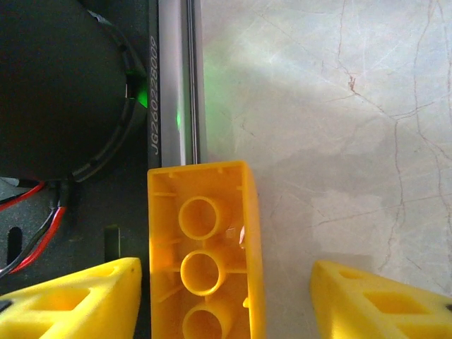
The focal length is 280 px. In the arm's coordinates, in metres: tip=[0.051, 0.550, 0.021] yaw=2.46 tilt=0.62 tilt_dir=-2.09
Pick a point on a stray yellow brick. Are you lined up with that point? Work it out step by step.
Stray yellow brick: pixel (201, 234)
Going straight down, the gripper lands at: (227, 275)
Offset right in the image ≈ -0.007 m
Offset up in the image ≈ 0.015 m
Image right, in the arm's axes = (cos(yaw), sin(yaw)) = (cos(2.46), sin(2.46)) = (-0.777, 0.630)
Image up, in the arm's axes = (-sin(yaw), cos(yaw)) = (-0.630, -0.777)
Move = offset right × image right + offset up × image up = -0.007 × (-0.777, 0.630) + 0.015 × (-0.630, -0.777) = (-0.004, -0.016) m
New position = tip + move = (0.051, 0.550) + (-0.004, -0.016) = (0.047, 0.534) m
Distance to move = √((-0.004)² + (-0.016)²) = 0.016 m
Lined up (within 0.02 m)? 0.016 < 0.02, so yes
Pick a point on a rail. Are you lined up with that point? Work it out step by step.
Rail: pixel (177, 106)
Going straight down, the gripper lands at: (227, 275)
Offset right in the image ≈ -0.018 m
Offset up in the image ≈ 0.062 m
Image right, in the arm's axes = (cos(yaw), sin(yaw)) = (cos(2.46), sin(2.46)) = (-0.777, 0.630)
Image up, in the arm's axes = (-sin(yaw), cos(yaw)) = (-0.630, -0.777)
Move = offset right × image right + offset up × image up = -0.018 × (-0.777, 0.630) + 0.062 × (-0.630, -0.777) = (-0.025, -0.060) m
New position = tip + move = (0.051, 0.550) + (-0.025, -0.060) = (0.026, 0.490) m
Distance to move = √((-0.025)² + (-0.060)²) = 0.065 m
Lined up (within 0.02 m)? 0.065 ≥ 0.02, so no
